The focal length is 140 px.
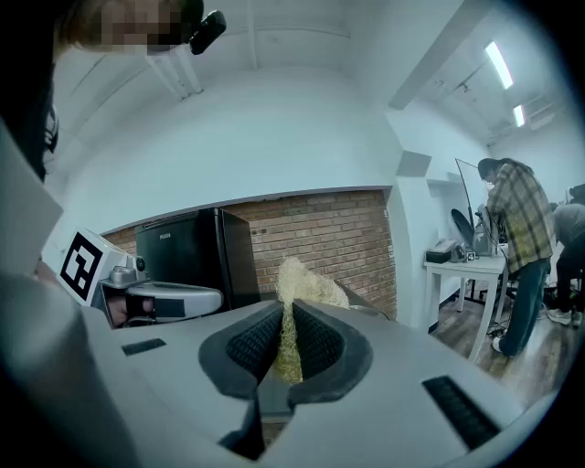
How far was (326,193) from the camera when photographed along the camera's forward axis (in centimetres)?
105.2

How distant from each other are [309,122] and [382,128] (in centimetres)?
62.7

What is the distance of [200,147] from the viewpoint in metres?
0.865

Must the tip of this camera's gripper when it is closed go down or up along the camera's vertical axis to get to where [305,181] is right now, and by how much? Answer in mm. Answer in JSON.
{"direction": "up", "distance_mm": 392}

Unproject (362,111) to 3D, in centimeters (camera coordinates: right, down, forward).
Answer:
(69.8, -119.3, 101.7)

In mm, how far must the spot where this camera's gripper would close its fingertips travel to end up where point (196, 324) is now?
67

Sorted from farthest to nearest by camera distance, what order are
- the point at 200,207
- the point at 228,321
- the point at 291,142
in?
the point at 291,142
the point at 200,207
the point at 228,321

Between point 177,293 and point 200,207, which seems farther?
point 200,207

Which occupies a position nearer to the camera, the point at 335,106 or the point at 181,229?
the point at 181,229

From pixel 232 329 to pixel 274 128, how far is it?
121.9 centimetres

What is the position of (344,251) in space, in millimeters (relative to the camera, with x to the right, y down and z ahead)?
(403, 159, 1020)

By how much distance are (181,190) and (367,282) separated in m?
1.617

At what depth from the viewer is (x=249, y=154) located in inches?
34.99

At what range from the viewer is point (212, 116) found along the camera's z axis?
89.4cm

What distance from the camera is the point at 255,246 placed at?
97.6 centimetres

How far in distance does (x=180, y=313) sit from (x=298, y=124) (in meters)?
1.269

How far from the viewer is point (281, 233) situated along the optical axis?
0.999 meters

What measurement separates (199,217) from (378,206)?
1.270m

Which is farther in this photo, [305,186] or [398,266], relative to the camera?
[398,266]

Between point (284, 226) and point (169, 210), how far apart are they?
34.54 inches

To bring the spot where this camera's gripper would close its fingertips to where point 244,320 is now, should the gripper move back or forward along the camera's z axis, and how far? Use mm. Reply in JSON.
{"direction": "back", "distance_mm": 38}

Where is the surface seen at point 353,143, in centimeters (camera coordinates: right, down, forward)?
(50.3, -71.8, 96.7)

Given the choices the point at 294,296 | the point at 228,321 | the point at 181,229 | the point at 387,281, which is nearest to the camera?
the point at 228,321

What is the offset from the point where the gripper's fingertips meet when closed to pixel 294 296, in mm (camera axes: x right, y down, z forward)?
(9, 2, 3)

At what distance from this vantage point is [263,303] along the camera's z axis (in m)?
0.100

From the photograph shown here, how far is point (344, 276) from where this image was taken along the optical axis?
1.002 m

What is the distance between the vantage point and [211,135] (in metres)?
0.879
